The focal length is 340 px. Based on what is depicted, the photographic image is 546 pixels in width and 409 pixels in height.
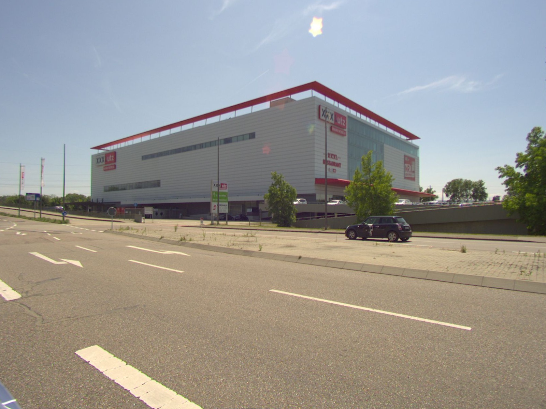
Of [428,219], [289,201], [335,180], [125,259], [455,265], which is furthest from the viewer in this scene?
[335,180]

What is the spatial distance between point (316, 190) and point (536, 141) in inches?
2020

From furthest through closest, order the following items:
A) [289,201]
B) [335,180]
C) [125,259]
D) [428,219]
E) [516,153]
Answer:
[335,180]
[289,201]
[428,219]
[516,153]
[125,259]

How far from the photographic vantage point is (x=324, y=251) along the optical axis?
11.3 metres

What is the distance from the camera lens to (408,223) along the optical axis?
732 inches

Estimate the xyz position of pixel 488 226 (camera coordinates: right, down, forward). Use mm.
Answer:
(18998, 1847, 31419)

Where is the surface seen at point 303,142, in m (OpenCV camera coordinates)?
(6.88, -13.72, 78.03)

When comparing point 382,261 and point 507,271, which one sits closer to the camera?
point 507,271

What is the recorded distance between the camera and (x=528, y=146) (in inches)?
1005

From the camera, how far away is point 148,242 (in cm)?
1678

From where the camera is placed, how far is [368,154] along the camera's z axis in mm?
34802

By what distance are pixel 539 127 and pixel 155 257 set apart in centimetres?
2895

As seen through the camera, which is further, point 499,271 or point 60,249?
point 60,249

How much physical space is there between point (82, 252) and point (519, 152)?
30.7m

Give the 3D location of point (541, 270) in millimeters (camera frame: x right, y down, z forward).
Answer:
(5658, 1349, 7594)

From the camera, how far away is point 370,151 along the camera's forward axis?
34906mm

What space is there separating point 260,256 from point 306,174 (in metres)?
67.5

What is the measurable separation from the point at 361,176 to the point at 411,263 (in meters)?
26.7

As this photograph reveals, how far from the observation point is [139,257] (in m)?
10.8

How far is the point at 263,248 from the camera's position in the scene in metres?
12.0

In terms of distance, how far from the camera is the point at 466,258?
960 centimetres

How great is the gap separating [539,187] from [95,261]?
28.4 metres

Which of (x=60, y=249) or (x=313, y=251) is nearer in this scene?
(x=313, y=251)
